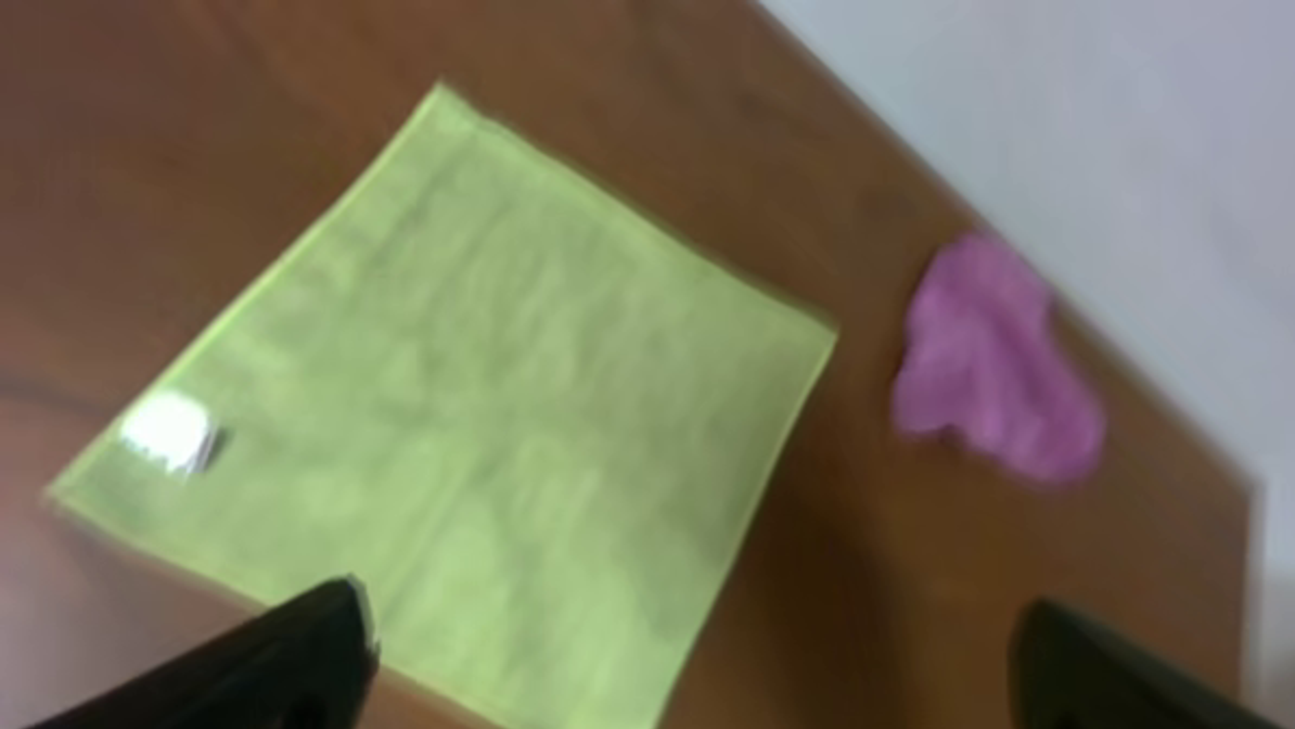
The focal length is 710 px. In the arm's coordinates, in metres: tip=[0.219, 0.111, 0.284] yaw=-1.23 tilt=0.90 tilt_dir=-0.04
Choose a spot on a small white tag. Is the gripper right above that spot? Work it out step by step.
Small white tag: pixel (165, 430)
Going straight down, the gripper lands at: (430, 660)
Gap right in the image ≈ -0.131 m
Gap up in the image ≈ 0.096 m
Image right, in the arm's axes = (cos(yaw), sin(yaw)) = (cos(-1.23), sin(-1.23)) = (0.334, -0.942)
Image up, in the arm's axes = (-sin(yaw), cos(yaw)) = (0.942, 0.334)
Move = gap right · image right + gap up · image up = -0.131 · (0.334, -0.942) + 0.096 · (0.942, 0.334) = (0.047, 0.155) m
Target = tip + move = (0.219, 0.111) + (0.047, 0.155) = (0.266, 0.266) m
Distance to move = √(0.047² + 0.155²) = 0.162 m
Lined up (within 0.02 m)? 0.162 ≥ 0.02, so no
